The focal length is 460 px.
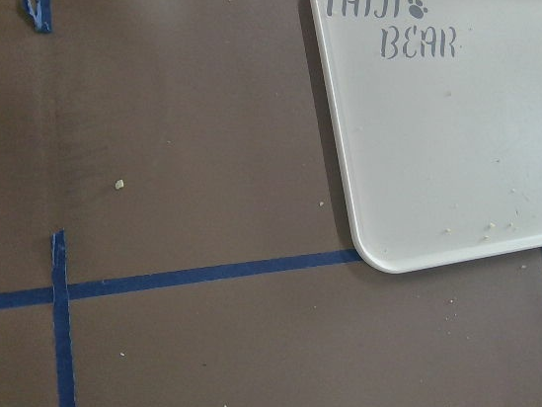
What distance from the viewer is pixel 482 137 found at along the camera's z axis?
1.328 ft

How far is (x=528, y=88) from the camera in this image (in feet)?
1.413

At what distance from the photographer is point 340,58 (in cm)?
37.5

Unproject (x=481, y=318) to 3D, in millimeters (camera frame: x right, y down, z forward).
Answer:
(174, 96, 375)

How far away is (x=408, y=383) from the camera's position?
0.347 metres

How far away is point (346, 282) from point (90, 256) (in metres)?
0.181

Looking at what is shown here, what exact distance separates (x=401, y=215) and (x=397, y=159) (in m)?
0.047

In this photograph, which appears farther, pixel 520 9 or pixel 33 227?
pixel 520 9

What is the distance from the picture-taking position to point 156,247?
31.1cm

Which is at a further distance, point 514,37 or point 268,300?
point 514,37

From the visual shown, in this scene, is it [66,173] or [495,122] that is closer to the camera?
[66,173]

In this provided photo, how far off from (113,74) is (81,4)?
0.054 metres

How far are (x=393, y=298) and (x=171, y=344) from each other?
170 mm

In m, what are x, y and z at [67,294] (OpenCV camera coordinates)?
(-0.127, 0.057, 0.291)

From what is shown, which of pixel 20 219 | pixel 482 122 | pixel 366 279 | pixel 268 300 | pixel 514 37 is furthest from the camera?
pixel 514 37

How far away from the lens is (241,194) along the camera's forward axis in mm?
334

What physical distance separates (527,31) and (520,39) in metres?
0.014

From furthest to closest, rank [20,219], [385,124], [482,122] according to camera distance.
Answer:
[482,122] > [385,124] > [20,219]

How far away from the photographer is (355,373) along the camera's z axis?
33.6 centimetres

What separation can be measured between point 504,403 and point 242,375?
22.3 cm

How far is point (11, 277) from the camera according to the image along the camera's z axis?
0.932 ft

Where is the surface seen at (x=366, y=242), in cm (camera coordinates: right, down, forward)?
(7.4, 3.0, 35.4)

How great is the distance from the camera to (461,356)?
1.194 feet
